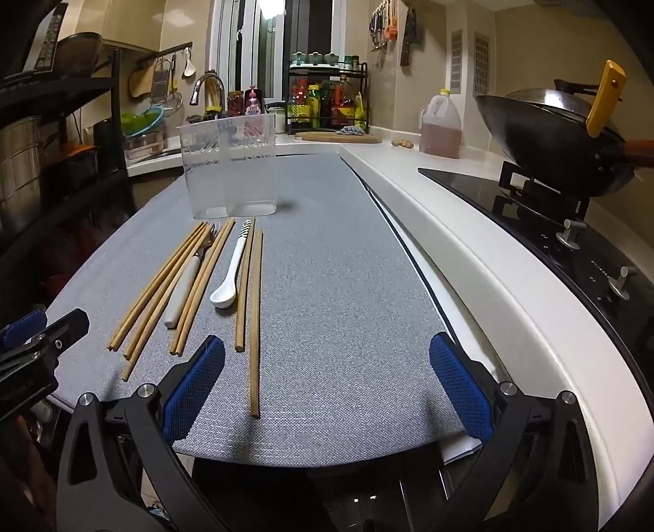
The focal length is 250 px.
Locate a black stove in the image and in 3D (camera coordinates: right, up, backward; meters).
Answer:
(531,213), at (0.325, 0.086, -0.291)

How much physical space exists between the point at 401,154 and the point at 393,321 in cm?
58.9

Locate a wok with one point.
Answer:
(548, 135)

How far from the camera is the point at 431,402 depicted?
13.5cm

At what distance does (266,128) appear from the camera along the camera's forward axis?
0.307 m

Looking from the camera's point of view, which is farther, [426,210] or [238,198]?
[238,198]

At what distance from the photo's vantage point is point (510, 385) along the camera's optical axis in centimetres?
6.3

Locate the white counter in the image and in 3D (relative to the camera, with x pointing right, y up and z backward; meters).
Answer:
[470, 254], at (0.119, 0.011, -0.182)

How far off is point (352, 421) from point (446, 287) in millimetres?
157

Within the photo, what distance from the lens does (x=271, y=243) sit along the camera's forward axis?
0.298 meters

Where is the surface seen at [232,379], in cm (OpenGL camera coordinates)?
(-6.2, -7.5, -14.7)

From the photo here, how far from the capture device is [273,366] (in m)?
0.159

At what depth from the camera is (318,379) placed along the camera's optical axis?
15.3 cm

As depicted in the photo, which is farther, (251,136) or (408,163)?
(408,163)

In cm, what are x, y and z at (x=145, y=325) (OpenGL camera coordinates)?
(-15.9, -5.0, -17.3)

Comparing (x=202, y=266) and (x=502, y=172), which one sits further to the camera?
(x=502, y=172)

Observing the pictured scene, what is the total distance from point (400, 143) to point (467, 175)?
453 mm

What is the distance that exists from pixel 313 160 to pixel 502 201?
1.763ft

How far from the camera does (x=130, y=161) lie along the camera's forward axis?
88.7cm

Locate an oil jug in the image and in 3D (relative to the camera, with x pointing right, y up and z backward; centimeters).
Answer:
(442, 127), at (38.2, 46.4, -67.3)

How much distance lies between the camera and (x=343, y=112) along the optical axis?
1036 mm
